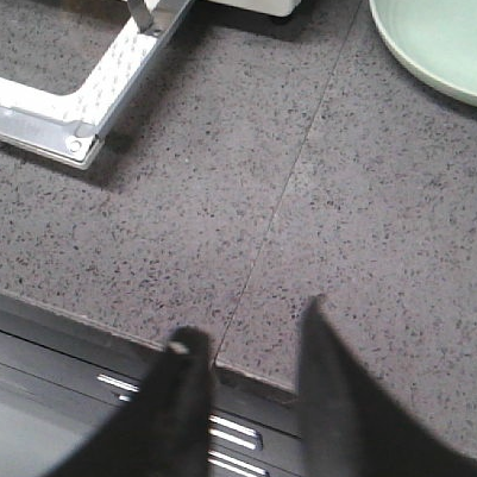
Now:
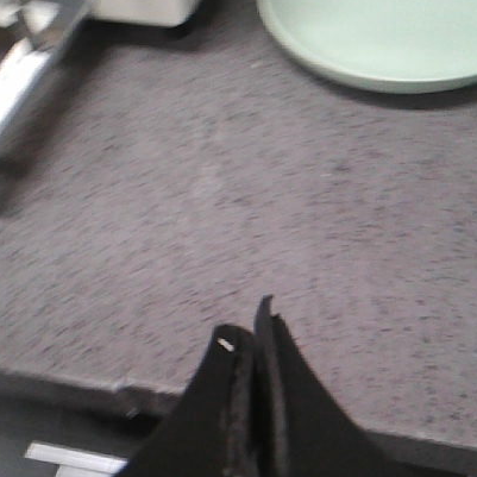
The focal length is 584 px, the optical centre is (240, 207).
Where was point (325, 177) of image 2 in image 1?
[419, 190]
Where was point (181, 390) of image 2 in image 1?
[265, 381]
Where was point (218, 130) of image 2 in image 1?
[315, 127]
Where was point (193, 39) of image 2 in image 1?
[295, 27]
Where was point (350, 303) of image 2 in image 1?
[433, 322]
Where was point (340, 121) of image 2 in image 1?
[440, 134]
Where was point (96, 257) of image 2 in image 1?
[193, 241]
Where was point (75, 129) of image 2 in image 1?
[177, 108]
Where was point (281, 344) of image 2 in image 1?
on the gripper
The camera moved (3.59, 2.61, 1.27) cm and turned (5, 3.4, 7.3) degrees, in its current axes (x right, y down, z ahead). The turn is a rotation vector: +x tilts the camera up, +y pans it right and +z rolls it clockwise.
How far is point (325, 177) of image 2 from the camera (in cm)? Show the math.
Same point in image 1: (419, 190)
Lens distortion: small
With the camera's turn undone = (419, 190) rotated by (-5, -3.4, -7.3) degrees = (381, 221)
Disparity in x = 381 − 325 = 56 px
Pixels from centre = 381 − 240 = 141 px
Depth = (focal length × move right − pixels from centre × move ahead) / disparity = (584 × 3.59 − 141 × 1.27) / 56 = (2096.56 − 179.07) / 56 = 1917.49 / 56 = 34.2 cm
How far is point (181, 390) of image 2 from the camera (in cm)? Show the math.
Same point in image 1: (265, 381)
Lens distortion: small
With the camera's turn undone = (265, 381) rotated by (-5, -3.4, -7.3) degrees = (256, 435)
Disparity in x = 256 − 181 = 75 px
Pixels from centre = 256 − 240 = 16 px
Depth = (focal length × move right − pixels from centre × move ahead) / disparity = (584 × 3.59 − 16 × 1.27) / 75 = (2096.56 − 20.32) / 75 = 2076.24 / 75 = 27.7 cm
